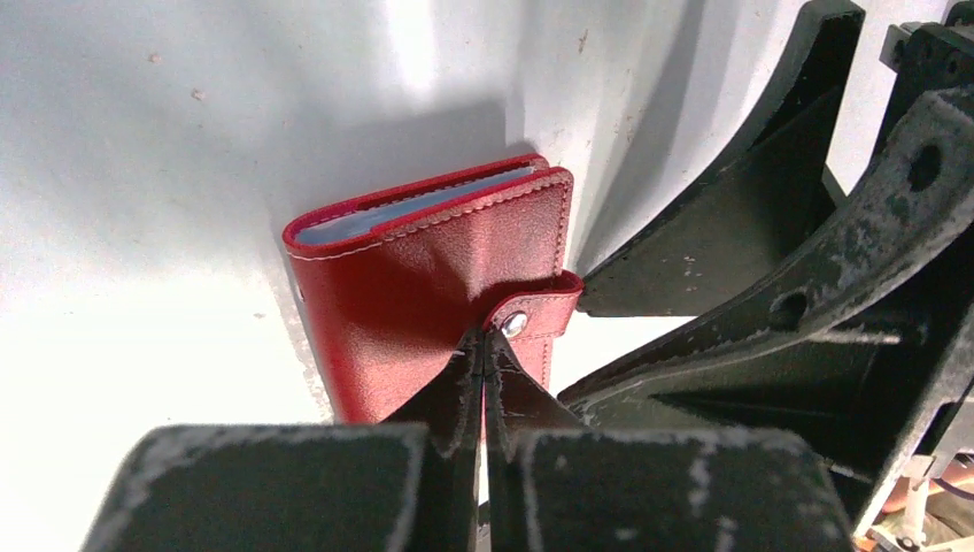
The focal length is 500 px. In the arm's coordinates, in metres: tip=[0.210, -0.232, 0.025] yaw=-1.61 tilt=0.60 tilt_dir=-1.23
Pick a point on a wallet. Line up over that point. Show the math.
Wallet: pixel (427, 259)
Going straight down, the gripper lands at: (453, 304)
Error right in the picture ~ -0.015 m
Error up in the picture ~ 0.034 m
Picture right, in the arm's axes = (cos(yaw), sin(yaw)) = (cos(-1.61), sin(-1.61)) = (-0.039, -0.999)
Picture up, in the arm's axes = (-sin(yaw), cos(yaw)) = (0.999, -0.039)
Move = error right * picture right + error up * picture up = -0.015 * (-0.039, -0.999) + 0.034 * (0.999, -0.039) = (0.035, 0.014) m
Target = tip + move = (0.210, -0.232) + (0.035, 0.014) = (0.245, -0.218) m
Length of the move = sqrt(0.035**2 + 0.014**2) = 0.038 m
Lined up before the move (within 0.02 m)? 0.038 >= 0.02, so no
